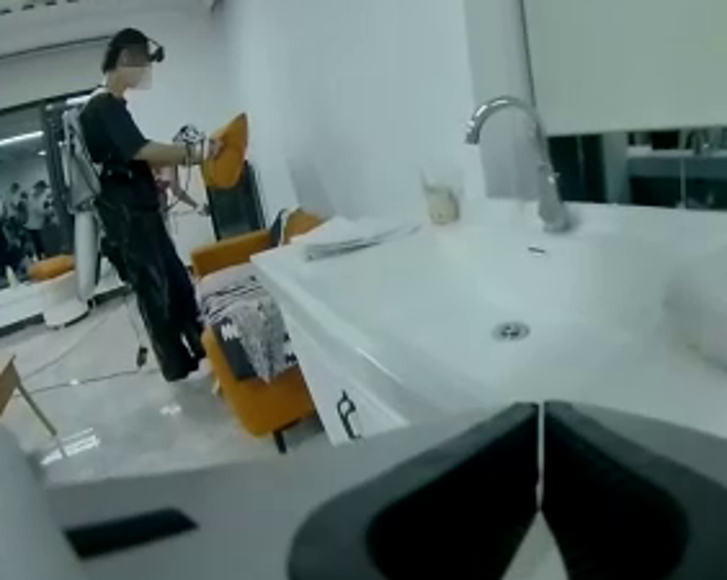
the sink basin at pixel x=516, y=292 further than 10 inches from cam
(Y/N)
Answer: Y
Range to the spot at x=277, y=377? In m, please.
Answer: About 1.33 metres
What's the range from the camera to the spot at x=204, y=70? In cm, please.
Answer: About 456 centimetres
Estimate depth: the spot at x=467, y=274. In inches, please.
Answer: About 26 inches
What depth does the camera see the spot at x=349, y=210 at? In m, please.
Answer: About 1.66 metres
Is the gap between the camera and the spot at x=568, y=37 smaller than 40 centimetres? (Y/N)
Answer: N
